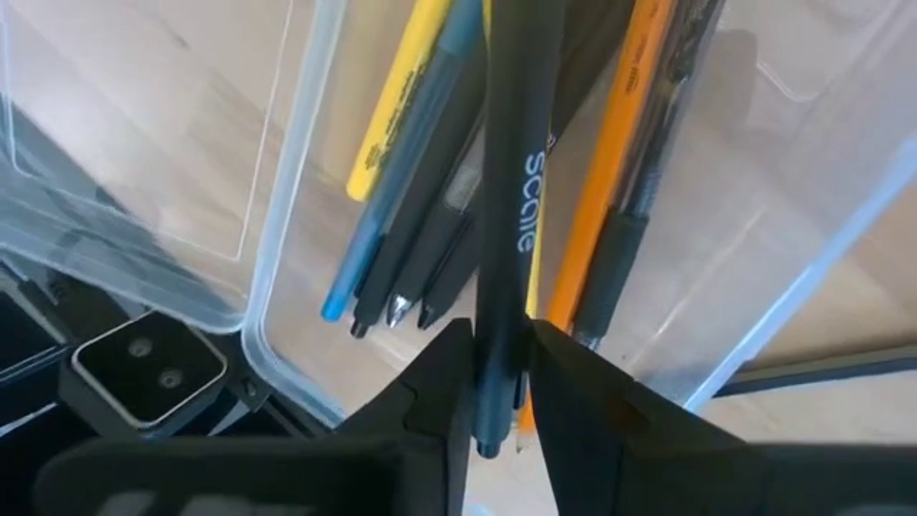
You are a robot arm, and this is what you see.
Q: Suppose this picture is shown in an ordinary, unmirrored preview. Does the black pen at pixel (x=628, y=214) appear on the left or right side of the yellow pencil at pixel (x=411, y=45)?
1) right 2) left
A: 1
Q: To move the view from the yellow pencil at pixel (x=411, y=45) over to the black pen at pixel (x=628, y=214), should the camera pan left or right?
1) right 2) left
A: 1
